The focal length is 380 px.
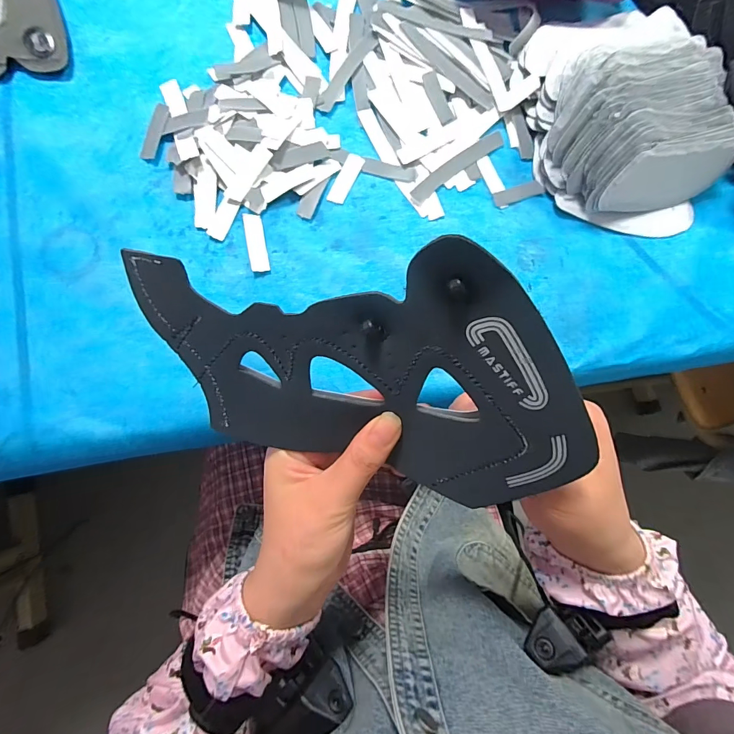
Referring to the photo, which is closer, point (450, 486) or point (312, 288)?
point (450, 486)

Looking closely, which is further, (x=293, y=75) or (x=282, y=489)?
(x=293, y=75)

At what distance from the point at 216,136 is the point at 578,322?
326mm

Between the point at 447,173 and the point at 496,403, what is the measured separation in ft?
0.789

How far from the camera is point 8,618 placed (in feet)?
2.293

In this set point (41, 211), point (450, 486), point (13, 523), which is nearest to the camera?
point (450, 486)

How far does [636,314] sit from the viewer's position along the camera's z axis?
1.111 feet

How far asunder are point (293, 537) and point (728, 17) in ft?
1.729

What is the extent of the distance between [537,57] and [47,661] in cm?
124.6

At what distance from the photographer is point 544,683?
0.208m

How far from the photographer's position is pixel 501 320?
0.154 metres

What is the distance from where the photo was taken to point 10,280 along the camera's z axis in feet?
0.856

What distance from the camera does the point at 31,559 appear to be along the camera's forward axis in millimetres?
734

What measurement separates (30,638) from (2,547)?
7.10 inches

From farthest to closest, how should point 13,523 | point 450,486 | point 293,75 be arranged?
1. point 13,523
2. point 293,75
3. point 450,486

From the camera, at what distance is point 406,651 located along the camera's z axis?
0.831ft

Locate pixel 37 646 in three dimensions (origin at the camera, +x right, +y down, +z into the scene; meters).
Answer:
(-0.643, 0.546, 0.744)

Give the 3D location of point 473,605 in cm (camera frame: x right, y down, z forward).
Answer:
(7.7, 17.4, 27.8)

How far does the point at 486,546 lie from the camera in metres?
0.398

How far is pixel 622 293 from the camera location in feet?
1.119

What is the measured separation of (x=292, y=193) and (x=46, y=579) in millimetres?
910

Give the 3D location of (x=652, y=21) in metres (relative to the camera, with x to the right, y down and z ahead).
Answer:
(0.250, -0.303, 0.334)

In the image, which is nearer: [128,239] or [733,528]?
[128,239]
